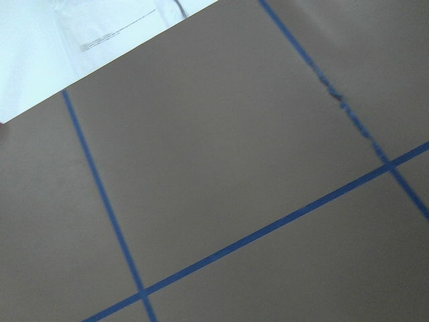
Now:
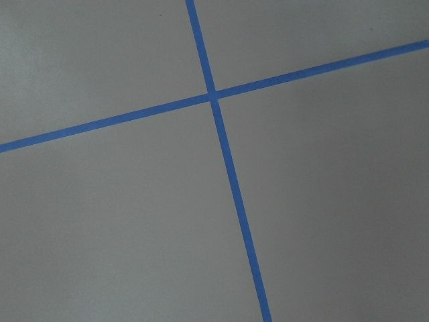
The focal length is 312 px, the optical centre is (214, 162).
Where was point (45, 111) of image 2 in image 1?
out of view
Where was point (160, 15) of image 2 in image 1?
[93, 236]
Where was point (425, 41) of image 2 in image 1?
[301, 209]
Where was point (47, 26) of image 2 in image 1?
[16, 262]
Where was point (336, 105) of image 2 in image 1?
[240, 282]
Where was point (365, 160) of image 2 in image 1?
out of view
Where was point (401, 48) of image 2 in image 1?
[282, 220]
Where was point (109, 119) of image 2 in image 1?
out of view
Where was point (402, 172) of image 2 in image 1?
out of view
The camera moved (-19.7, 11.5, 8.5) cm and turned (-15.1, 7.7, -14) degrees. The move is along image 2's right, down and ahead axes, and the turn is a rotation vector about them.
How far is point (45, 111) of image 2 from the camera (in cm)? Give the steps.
Same point in image 1: out of view, so can't triangulate
Estimated depth ≈ 38.9 cm
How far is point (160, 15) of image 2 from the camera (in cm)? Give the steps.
Same point in image 1: (93, 236)
Lens distortion: small
Corrected for the turn = (93, 236) rotated by (15.1, -7.7, 14) degrees = (39, 117)
Parallax in x = 39 − 160 = -121 px
Pixels from centre = 39 − 214 = -175 px
Depth = (focal length × move right − pixels from centre × move ahead) ÷ parallax = (312 × (-19.7) − (-175) × 8.5) ÷ (-121) = (-6146.4 − (-1487.5)) ÷ (-121) = -4658.9 ÷ (-121) = 38.5 cm
